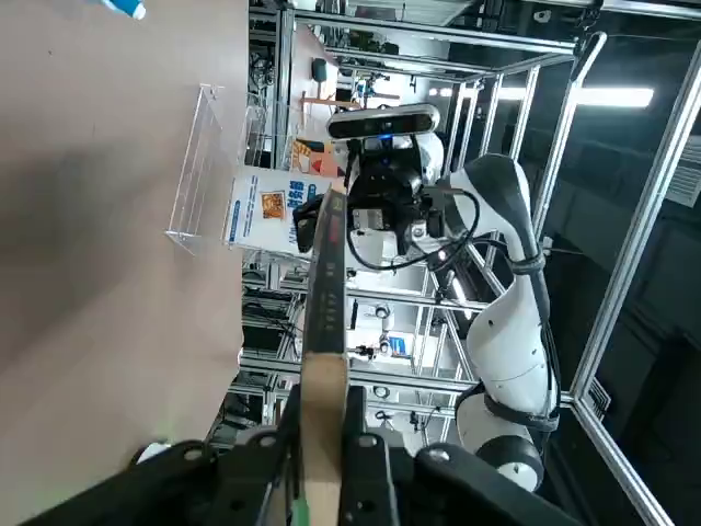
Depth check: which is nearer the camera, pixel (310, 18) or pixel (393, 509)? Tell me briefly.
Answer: Pixel (393, 509), by the look of it.
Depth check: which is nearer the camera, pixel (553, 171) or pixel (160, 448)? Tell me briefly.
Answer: Pixel (160, 448), by the look of it.
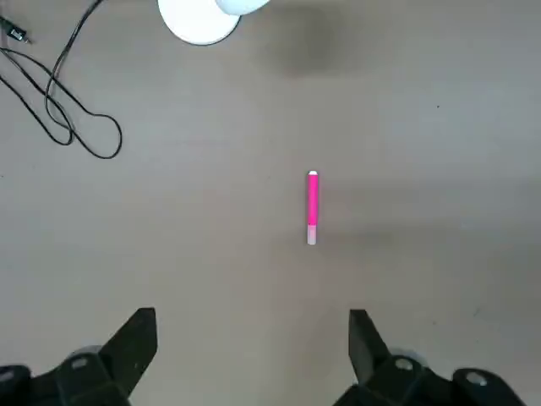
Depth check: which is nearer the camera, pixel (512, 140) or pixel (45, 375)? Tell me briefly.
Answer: Pixel (45, 375), by the look of it.
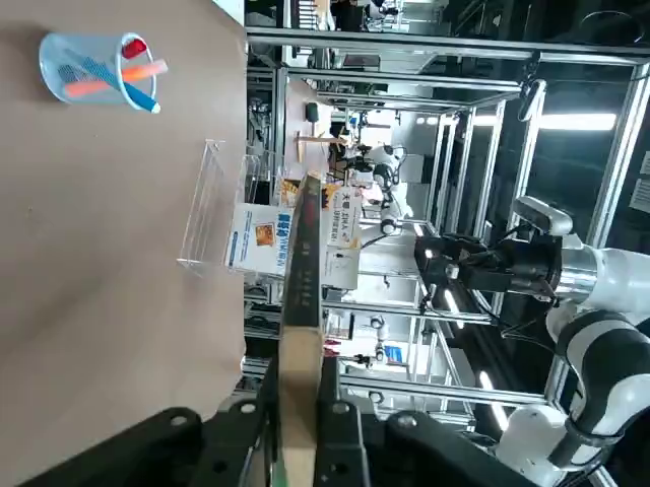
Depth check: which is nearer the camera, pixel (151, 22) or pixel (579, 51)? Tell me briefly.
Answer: Pixel (151, 22), by the look of it.
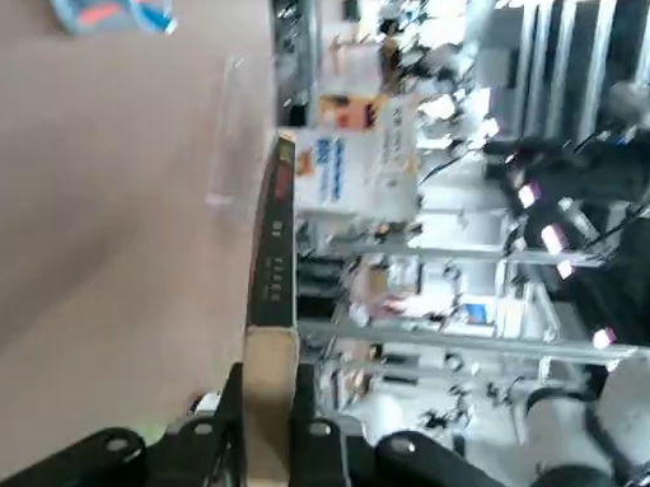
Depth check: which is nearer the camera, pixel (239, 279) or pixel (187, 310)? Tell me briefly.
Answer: Pixel (187, 310), by the look of it.
